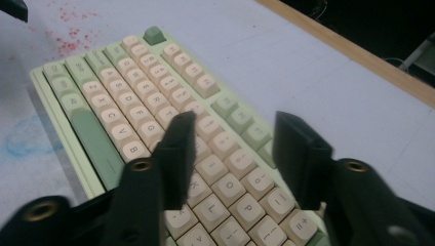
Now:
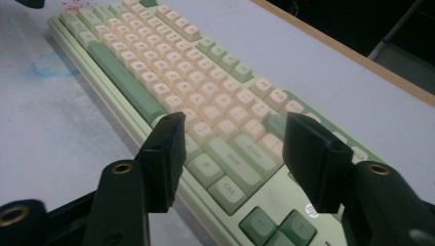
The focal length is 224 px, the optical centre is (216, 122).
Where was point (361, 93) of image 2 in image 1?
[432, 152]
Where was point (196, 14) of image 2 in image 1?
[214, 41]
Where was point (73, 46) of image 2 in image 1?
[54, 114]
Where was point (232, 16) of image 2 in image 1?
[257, 41]
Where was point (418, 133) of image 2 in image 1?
out of view
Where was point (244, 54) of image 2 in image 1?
[273, 99]
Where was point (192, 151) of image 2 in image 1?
out of view
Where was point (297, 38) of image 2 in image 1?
[338, 67]
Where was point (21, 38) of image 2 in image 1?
out of view
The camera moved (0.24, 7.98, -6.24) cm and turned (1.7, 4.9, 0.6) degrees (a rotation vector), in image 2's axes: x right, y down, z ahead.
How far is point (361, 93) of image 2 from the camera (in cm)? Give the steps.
Same point in image 1: (432, 152)
Lens distortion: small
Without the rotation = (432, 152) rotated by (-1.7, -4.9, -0.6) degrees = (399, 154)
Disparity in y = 154 − 93 = 61 px
Pixels from centre = 154 − 122 = 32 px
Depth = (focal length × move down − pixels from centre × move ahead) ÷ disparity = (224 × 7.98 − 32 × (-6.24)) ÷ 61 = (1787.52 − (-199.68)) ÷ 61 = 1987.2 ÷ 61 = 32.6 cm
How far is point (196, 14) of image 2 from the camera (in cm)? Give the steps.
Same point in image 1: (214, 41)
Lens distortion: small
Without the rotation = (214, 41) rotated by (-1.7, -4.9, -0.6) degrees = (194, 48)
Disparity in y = 48 − 14 = 34 px
Pixels from centre = 48 − 122 = -74 px
Depth = (focal length × move down − pixels from centre × move ahead) ÷ disparity = (224 × 7.98 − (-74) × (-6.24)) ÷ 34 = (1787.52 − 461.76) ÷ 34 = 1325.76 ÷ 34 = 39.0 cm
